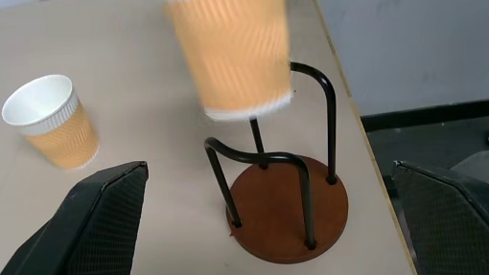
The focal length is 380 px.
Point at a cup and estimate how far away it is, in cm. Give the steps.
Position in the image: (49, 129)
Edges: (28, 82), (69, 168)
Size in the image = √((69 - 28)² + (168 - 82)²) = 95 px
Real size ≈ 9.6 cm
Depth = focal length · real size / size in the image = 380 · 9.6 / 95 = 38.4 cm
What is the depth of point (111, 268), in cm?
7.6
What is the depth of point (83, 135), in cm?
38.9
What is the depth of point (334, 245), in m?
0.300
